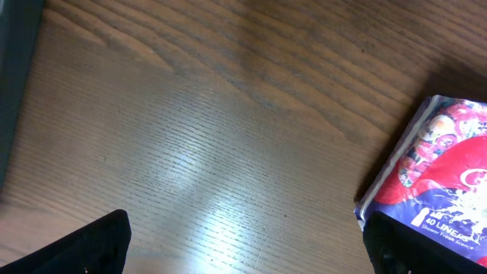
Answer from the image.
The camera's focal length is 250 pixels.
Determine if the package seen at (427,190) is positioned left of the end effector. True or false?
false
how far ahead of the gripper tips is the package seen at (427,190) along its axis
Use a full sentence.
Measured along the approach axis, the fingertips are short of the package seen at (427,190) by 2.8 inches.
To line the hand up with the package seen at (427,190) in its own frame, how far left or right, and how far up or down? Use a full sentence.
The in-plane displacement from the gripper axis to the package seen at (427,190) amounts to 5.2 inches right and 1.6 inches down.
